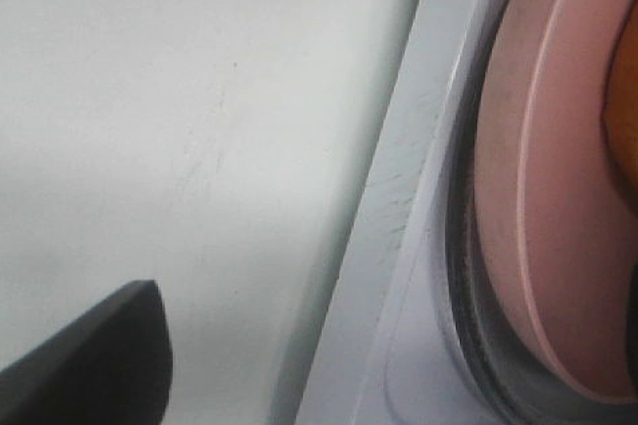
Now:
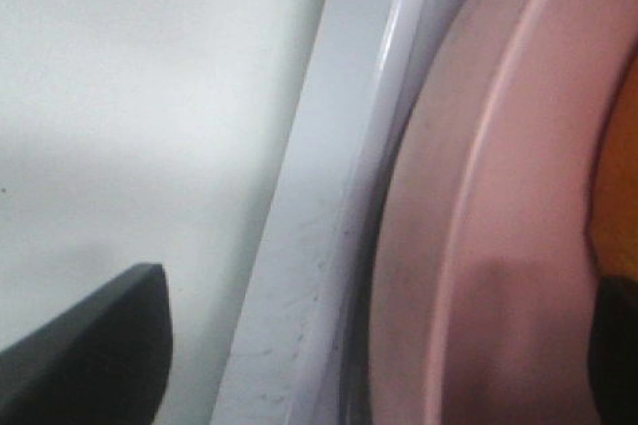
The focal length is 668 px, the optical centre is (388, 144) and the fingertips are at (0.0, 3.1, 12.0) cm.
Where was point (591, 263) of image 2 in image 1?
[604, 138]
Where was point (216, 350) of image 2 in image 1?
[356, 173]
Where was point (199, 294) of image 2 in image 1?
[342, 133]
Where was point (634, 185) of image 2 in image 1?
[635, 78]
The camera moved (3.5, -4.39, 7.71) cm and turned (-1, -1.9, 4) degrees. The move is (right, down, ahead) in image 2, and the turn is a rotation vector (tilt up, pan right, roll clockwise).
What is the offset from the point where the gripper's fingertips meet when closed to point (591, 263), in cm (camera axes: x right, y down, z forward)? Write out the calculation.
Match in image 1: (604, 138)
Lens distortion: small
With the camera's turn undone = (604, 138) rotated by (1, 1.9, -4) degrees = (627, 110)
Parallax in y = 110 - 263 = -153 px
Pixels from centre = 110 - 144 = -34 px
Depth = (focal length · move down - pixels from centre · move ahead) / parallax = (668 · (-4.39) - (-34) · 7.71) / (-153) = (-2932.52 - (-262.14)) / (-153) = -2670.38 / (-153) = 17.5 cm
Right of the camera = (x - centre x) · depth / focal length = (591 - 388) · 17.5 / 668 = 5.3 cm
Down from the camera = (y - centre y) · depth / focal length = (263 - 144) · 17.5 / 668 = 3.1 cm
From the fingertips = (right, down, depth) - fingertips = (5.3, 3.1, 17.5) - (0.0, 3.1, 12.0) = (5.3, 0.0, 5.5) cm
If I closed now, would that point be between the fingertips? no
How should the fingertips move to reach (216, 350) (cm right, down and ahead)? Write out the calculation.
Match in image 1: (356, 173)
Lens distortion: small
With the camera's turn undone = (356, 173) rotated by (1, 1.9, -4) degrees = (380, 163)
Parallax in y = 163 - 350 = -187 px
Pixels from centre = 163 - 144 = 19 px
Depth = (focal length · move down - pixels from centre · move ahead) / parallax = (668 · (-4.39) - 19 · 7.71) / (-187) = (-2932.52 - 146.49) / (-187) = -3079.01 / (-187) = 16.5 cm
Right of the camera = (x - centre x) · depth / focal length = (216 - 388) · 16.5 / 668 = -4.2 cm
Down from the camera = (y - centre y) · depth / focal length = (350 - 144) · 16.5 / 668 = 5.1 cm
From the fingertips = (right, down, depth) - fingertips = (-4.2, 5.1, 16.5) - (0.0, 3.1, 12.0) = (-4.2, 2.0, 4.5) cm
If I closed now, would that point be between the fingertips? no
